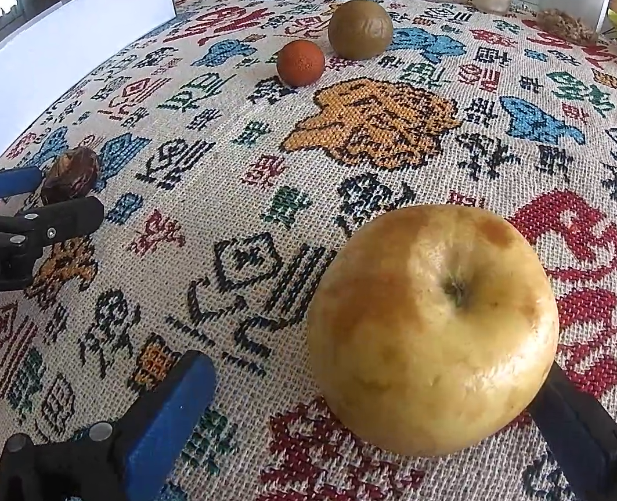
In this photo, of the surface at (x=230, y=52) and the surface at (x=574, y=176), the one closer to the camera is the surface at (x=574, y=176).
Ranking the surface at (x=90, y=237) and the surface at (x=256, y=103) by depth, the farther comes out as the surface at (x=256, y=103).
Between the surface at (x=306, y=460) and the surface at (x=132, y=298), the one that lies farther from the camera is the surface at (x=132, y=298).
